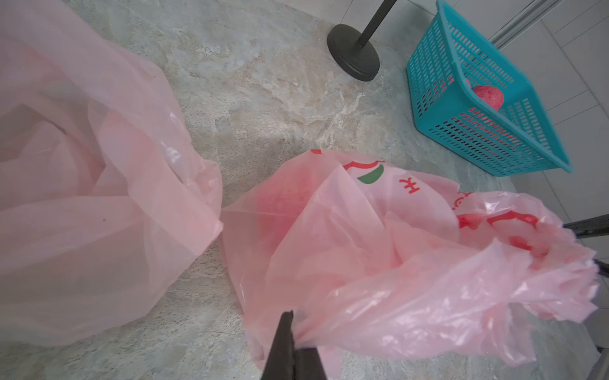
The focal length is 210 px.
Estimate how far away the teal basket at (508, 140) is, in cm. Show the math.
True size ≈ 34.5 cm
Edges: (415, 50), (545, 169)
Size in the image = √((545 - 415)² + (169 - 50)²) = 176 px
Depth = focal length · true size / size in the image = 210 · 34.5 / 176 = 41.2 cm
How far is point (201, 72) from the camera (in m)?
0.245
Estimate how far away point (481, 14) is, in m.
0.504
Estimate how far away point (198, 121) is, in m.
0.224
